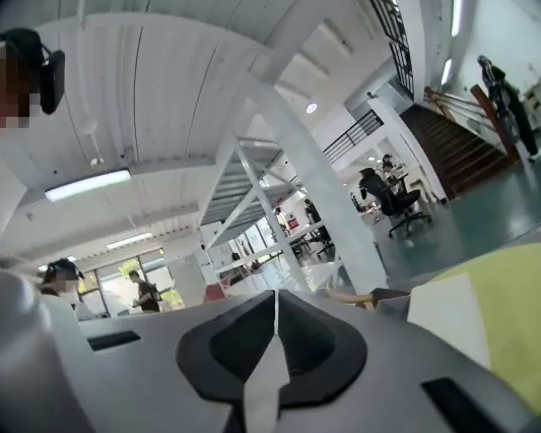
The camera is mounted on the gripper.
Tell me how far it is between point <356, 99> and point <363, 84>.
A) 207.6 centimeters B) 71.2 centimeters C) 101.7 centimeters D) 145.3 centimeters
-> B)
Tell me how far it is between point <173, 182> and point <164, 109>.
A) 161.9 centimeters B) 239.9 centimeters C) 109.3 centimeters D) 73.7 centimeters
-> A)
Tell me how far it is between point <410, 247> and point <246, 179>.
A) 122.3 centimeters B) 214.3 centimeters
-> B)
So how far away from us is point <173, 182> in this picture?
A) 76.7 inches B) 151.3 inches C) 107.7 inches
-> C)
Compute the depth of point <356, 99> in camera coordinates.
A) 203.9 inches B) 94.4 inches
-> A)
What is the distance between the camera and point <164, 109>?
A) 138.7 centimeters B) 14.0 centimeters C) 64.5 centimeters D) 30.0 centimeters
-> A)
